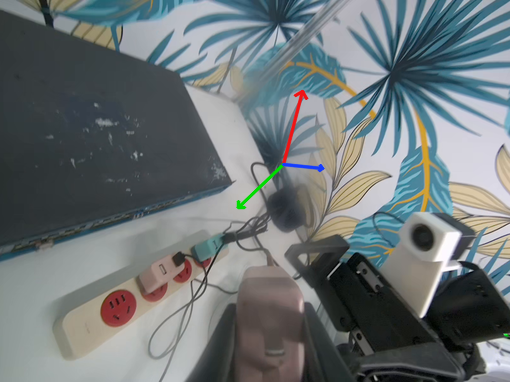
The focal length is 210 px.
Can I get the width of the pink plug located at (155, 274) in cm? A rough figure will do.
3
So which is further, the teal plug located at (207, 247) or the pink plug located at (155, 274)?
teal plug
